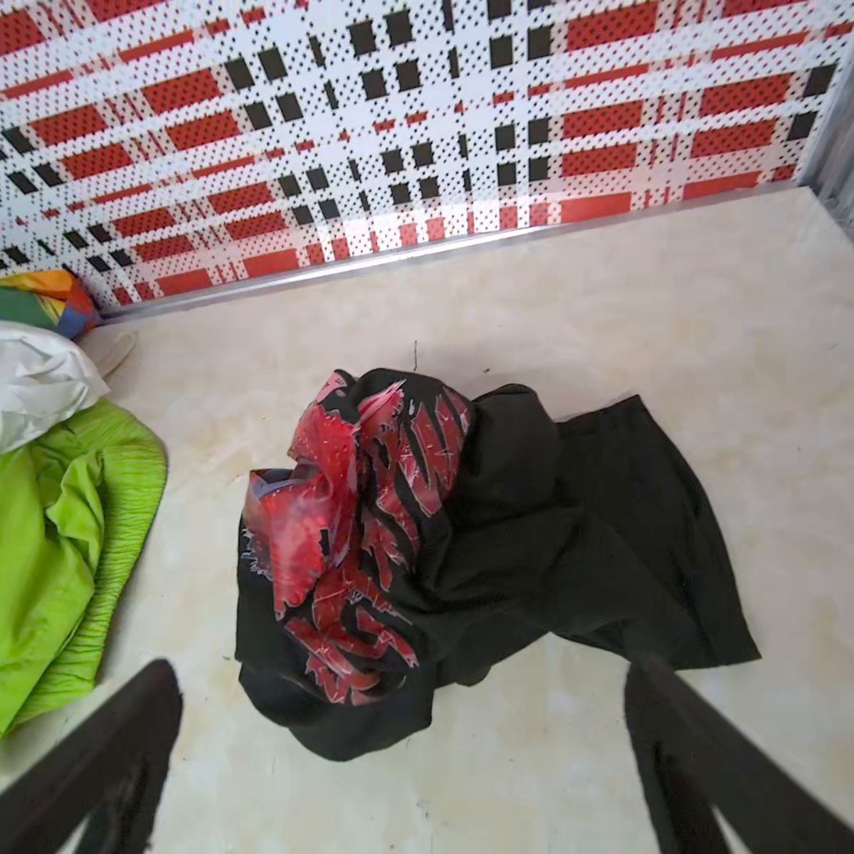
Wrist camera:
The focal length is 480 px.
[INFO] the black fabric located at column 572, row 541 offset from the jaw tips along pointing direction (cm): 13.1
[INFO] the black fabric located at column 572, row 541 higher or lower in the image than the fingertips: higher
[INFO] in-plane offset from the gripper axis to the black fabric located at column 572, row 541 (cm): right by 8.7, then down by 7.7
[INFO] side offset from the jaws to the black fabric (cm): right by 8.7
